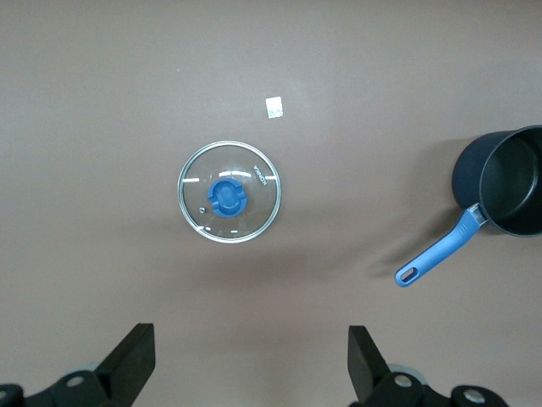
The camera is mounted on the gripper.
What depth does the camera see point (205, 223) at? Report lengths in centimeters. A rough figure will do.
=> Approx. 56 centimeters
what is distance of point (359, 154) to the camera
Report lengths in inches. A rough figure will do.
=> Approx. 22 inches
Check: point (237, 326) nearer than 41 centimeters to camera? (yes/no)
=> No
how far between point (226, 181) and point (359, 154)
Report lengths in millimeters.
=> Approx. 228 millimeters
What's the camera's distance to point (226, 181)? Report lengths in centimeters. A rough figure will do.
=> Approx. 49 centimeters
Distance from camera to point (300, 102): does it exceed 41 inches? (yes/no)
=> No
